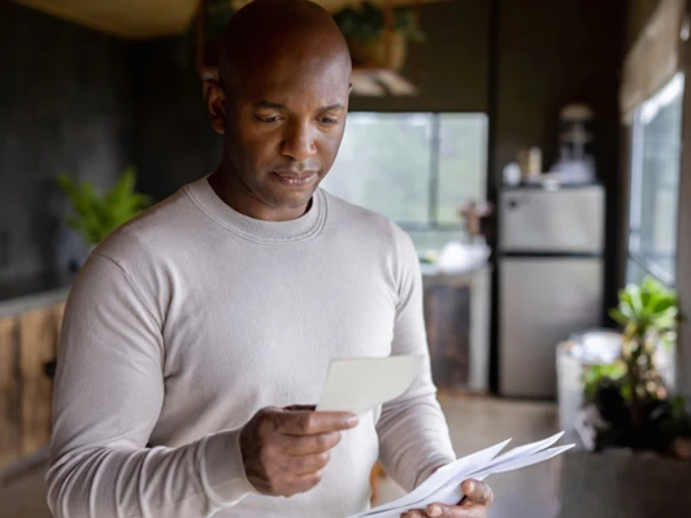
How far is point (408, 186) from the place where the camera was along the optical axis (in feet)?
24.0

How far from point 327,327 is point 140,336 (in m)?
0.26

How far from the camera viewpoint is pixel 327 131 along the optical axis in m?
1.26

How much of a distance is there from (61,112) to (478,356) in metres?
3.29

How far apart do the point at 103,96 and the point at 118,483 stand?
6282 mm

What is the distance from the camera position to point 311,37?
122cm

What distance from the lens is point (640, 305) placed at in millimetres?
3824

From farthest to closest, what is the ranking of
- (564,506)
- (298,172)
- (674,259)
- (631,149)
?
1. (631,149)
2. (674,259)
3. (564,506)
4. (298,172)

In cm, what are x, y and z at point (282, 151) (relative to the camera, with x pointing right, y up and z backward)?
(-8, 14, -124)

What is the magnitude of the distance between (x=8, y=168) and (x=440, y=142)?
10.1ft

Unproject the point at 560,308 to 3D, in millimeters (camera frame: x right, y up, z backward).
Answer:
(1487, -341, -6333)

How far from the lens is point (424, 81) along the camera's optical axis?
22.9 ft

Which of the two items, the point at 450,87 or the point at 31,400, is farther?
the point at 450,87

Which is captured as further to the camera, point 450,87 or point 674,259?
point 450,87

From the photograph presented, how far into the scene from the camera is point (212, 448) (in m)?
1.11

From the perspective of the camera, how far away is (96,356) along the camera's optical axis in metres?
1.18

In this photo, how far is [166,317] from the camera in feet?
4.12

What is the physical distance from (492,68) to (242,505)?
5.92 metres

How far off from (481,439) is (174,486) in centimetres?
442

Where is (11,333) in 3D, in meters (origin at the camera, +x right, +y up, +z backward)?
(-1.60, -0.36, -4.56)

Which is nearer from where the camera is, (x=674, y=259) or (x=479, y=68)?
(x=674, y=259)

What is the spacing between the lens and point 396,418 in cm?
152

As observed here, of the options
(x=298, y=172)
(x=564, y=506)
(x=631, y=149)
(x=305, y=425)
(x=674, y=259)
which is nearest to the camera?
(x=305, y=425)
